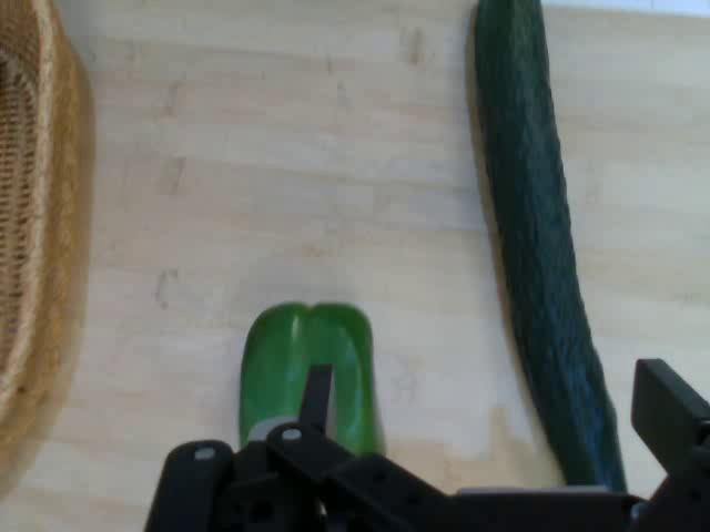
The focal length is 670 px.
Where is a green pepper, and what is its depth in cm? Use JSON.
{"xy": [294, 337], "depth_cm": 31.0}
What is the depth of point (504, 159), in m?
0.346
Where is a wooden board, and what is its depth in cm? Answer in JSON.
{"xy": [286, 155], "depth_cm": 39.1}
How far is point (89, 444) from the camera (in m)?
0.362
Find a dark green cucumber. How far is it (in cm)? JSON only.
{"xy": [516, 111], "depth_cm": 34.6}
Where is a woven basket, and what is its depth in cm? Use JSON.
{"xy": [28, 110], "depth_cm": 40.6}
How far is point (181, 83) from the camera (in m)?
0.410
